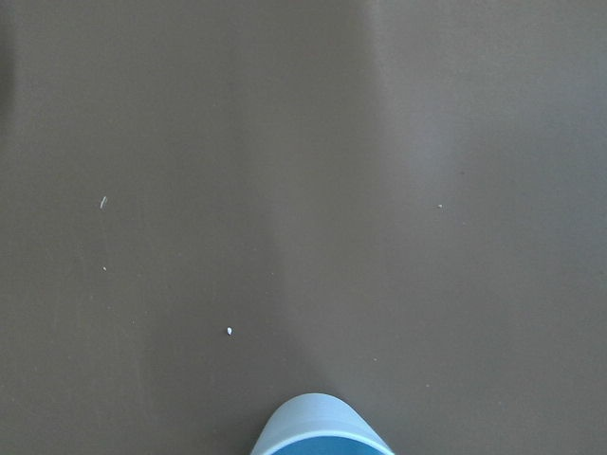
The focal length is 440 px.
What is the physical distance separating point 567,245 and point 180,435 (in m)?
0.235

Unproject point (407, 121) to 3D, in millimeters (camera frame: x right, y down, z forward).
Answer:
(59, -62, 251)

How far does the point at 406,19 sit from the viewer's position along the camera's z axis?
10.08 inches

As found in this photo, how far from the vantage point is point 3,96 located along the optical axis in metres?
0.246

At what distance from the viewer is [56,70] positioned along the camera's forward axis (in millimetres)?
248

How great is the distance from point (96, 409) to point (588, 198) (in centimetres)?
29.4

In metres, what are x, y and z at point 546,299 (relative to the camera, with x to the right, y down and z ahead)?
(0.134, 0.038, 0.243)

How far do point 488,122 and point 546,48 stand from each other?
5.8cm

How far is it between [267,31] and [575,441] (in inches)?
11.15

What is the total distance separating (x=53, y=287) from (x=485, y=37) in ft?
0.921

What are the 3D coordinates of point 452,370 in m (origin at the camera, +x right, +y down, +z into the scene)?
(0.080, 0.076, 0.238)

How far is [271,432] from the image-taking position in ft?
0.656

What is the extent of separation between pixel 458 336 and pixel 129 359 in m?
0.177

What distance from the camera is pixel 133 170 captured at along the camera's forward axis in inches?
9.61

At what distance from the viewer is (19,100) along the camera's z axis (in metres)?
0.246

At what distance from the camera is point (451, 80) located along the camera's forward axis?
254 millimetres

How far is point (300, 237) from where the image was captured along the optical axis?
24.3 centimetres

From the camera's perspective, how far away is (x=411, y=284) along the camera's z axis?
0.242 metres
